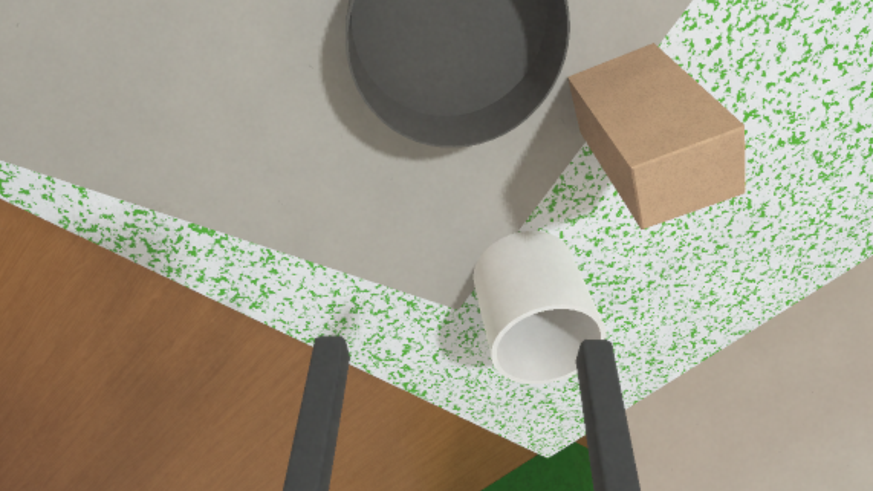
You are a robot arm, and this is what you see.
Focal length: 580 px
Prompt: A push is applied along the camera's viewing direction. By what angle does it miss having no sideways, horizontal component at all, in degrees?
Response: about 38 degrees

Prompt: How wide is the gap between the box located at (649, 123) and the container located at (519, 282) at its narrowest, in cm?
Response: about 6.6 centimetres

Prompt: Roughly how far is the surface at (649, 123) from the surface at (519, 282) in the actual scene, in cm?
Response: about 11.2 centimetres

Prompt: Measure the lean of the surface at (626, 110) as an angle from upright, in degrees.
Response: about 0 degrees

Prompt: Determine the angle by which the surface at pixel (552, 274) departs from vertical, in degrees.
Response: about 0 degrees

